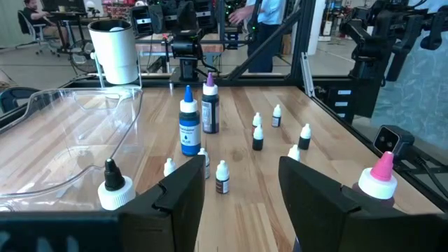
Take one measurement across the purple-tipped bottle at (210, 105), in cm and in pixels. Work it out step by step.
Real span ≈ 11.9 cm
Opposite edges: (210, 73), (210, 133)
Span in the image = 133 - 73 = 60 px
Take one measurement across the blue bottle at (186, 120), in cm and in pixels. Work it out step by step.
Real span ≈ 3.3 cm
Opposite edges: (179, 121), (200, 120)
Span in the image = √((200 - 179)² + (121 - 120)²) = 21 px
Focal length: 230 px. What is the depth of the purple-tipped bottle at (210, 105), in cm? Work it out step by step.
Depth = focal length · real span / span in the image = 230 · 11.9 / 60 = 45.6 cm
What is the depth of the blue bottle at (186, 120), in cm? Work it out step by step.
Depth = focal length · real span / span in the image = 230 · 3.3 / 21 = 36.1 cm
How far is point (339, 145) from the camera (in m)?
0.421
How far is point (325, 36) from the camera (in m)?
4.622
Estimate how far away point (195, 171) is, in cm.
8.5
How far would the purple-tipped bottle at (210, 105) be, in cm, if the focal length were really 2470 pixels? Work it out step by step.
Depth = focal length · real span / span in the image = 2470 · 11.9 / 60 = 489.9 cm
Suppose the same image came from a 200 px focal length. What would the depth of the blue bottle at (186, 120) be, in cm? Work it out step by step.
Depth = focal length · real span / span in the image = 200 · 3.3 / 21 = 31.4 cm
